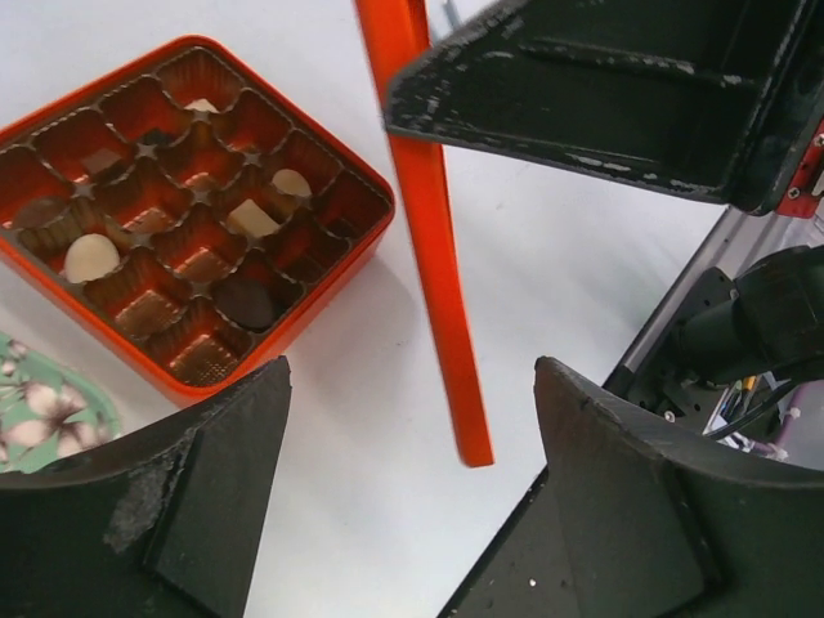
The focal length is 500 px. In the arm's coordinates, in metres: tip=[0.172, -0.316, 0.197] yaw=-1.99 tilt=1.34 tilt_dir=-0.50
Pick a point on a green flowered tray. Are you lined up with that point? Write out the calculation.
Green flowered tray: at (56, 415)
Going straight down, the gripper lands at: (314, 465)
Offset right in the picture: about -0.143 m
Offset up in the picture: about 0.018 m
Picture right, in the arm's axes = (cos(yaw), sin(yaw)) = (cos(-1.99), sin(-1.99)) = (-0.407, -0.913)
Picture up, in the arm's axes = (-sin(yaw), cos(yaw)) = (0.913, -0.407)
Move = offset right * picture right + offset up * picture up = -0.143 * (-0.407, -0.913) + 0.018 * (0.913, -0.407) = (0.075, 0.123) m
Target = tip + move = (0.172, -0.316) + (0.075, 0.123) = (0.247, -0.193) m
Length of the move = sqrt(0.075^2 + 0.123^2) = 0.144 m
Lined up (within 0.02 m)? 0.144 >= 0.02, so no
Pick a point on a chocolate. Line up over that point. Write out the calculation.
Chocolate: at (241, 299)
Going straight down, the gripper lands at: (314, 465)
Offset right in the picture: about -0.056 m
Offset up in the picture: about 0.087 m
Picture right, in the arm's axes = (cos(yaw), sin(yaw)) = (cos(-1.99), sin(-1.99)) = (-0.407, -0.913)
Picture up, in the arm's axes = (-sin(yaw), cos(yaw)) = (0.913, -0.407)
Move = offset right * picture right + offset up * picture up = -0.056 * (-0.407, -0.913) + 0.087 * (0.913, -0.407) = (0.102, 0.016) m
Target = tip + move = (0.172, -0.316) + (0.102, 0.016) = (0.274, -0.300) m
Length of the move = sqrt(0.102^2 + 0.016^2) = 0.103 m
Lined up before moving (within 0.02 m)? 0.103 >= 0.02, so no
